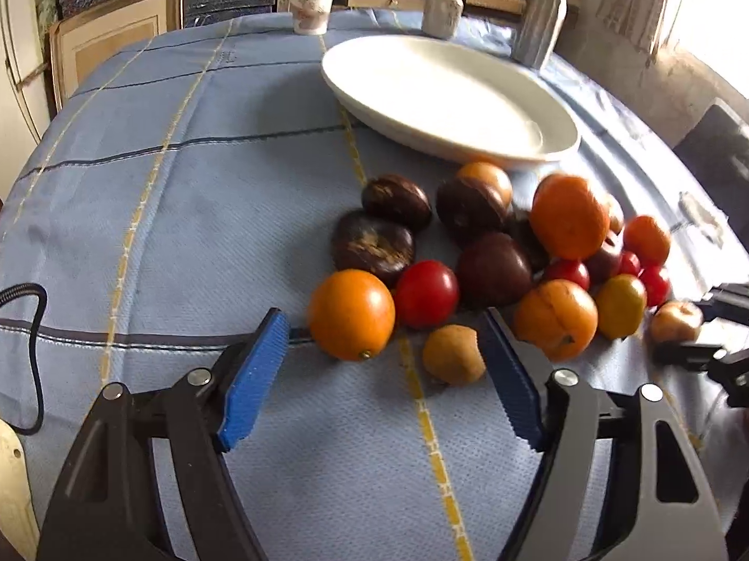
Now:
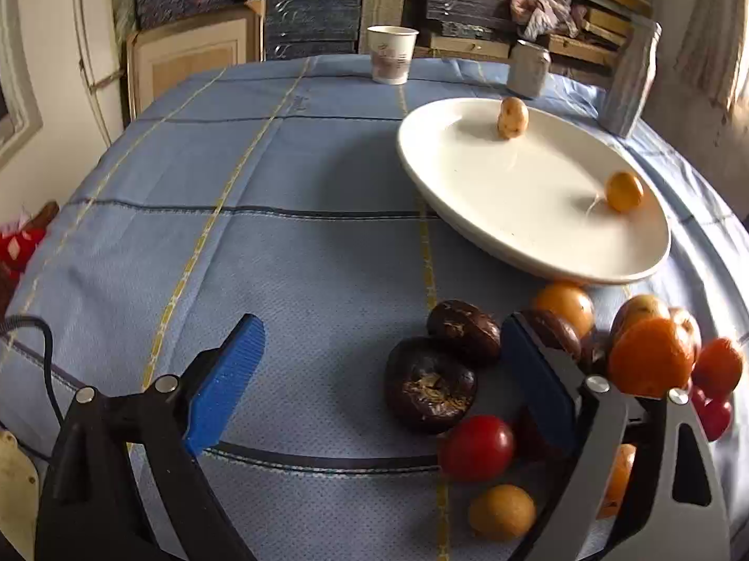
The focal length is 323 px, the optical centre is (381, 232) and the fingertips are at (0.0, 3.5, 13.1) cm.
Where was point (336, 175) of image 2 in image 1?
[269, 107]
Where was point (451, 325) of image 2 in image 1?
[380, 188]
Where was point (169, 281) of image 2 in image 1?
[127, 211]
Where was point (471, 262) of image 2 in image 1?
[395, 157]
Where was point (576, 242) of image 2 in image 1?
[489, 132]
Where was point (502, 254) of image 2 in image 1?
[423, 145]
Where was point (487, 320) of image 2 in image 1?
[411, 183]
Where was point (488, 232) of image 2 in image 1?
[409, 126]
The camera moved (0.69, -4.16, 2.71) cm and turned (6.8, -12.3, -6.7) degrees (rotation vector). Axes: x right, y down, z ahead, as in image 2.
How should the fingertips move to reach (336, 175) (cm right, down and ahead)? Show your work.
Match in image 1: (269, 107)
Lens distortion: too large to triangulate
Estimated depth: about 26.3 cm
Right of the camera = (x - centre x) * depth / focal length = (336 - 381) * 26.3 / 323 = -3.7 cm
Down from the camera = (y - centre y) * depth / focal length = (175 - 232) * 26.3 / 323 = -4.6 cm
From the fingertips = (right, down, depth) - fingertips = (-3.7, -4.6, 26.3) - (0.0, 3.5, 13.1) = (-3.7, -8.1, 13.2) cm
Between the fingers? no
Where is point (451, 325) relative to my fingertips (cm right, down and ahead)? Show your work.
Match in image 1: (380, 188)
Lens distortion: small
Corrected for the turn = (380, 188) rotated by (-6.8, 12.3, 6.7) degrees = (453, 230)
Disparity in y = 230 - 325 = -95 px
Pixels from centre = 230 - 232 = -2 px
Depth = (focal length * move down - pixels from centre * move ahead) / disparity = (323 * (-4.16) - (-2) * 2.71) / (-95) = (-1343.68 - (-5.42)) / (-95) = -1338.26 / (-95) = 14.1 cm
Right of the camera: about 3.2 cm
Down from the camera: about 4.2 cm
From the fingertips = (right, down, depth) - fingertips = (3.2, 4.2, 14.1) - (0.0, 3.5, 13.1) = (3.2, 0.7, 1.0) cm
Between the fingers? maybe
